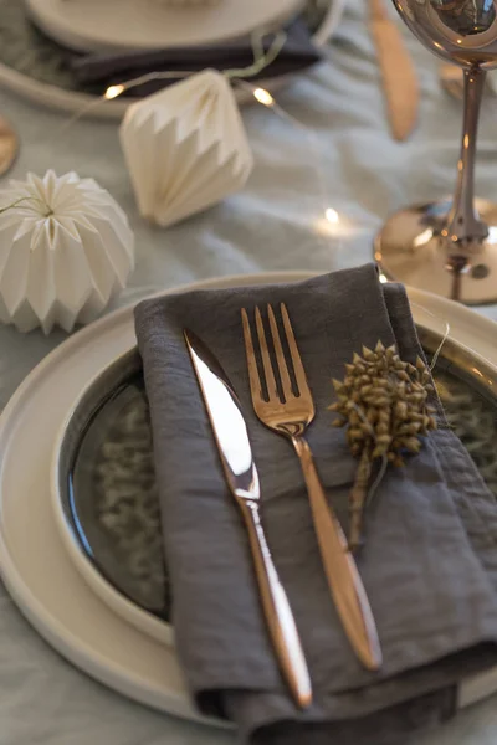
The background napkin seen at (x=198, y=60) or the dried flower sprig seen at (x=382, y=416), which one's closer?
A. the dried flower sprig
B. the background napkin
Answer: A. the dried flower sprig
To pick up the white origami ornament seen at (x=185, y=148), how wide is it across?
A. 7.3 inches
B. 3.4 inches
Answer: B. 3.4 inches
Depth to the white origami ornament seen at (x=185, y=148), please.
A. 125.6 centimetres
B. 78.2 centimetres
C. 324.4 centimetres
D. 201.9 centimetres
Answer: B. 78.2 centimetres
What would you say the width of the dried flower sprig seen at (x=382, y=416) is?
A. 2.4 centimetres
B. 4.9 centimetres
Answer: B. 4.9 centimetres
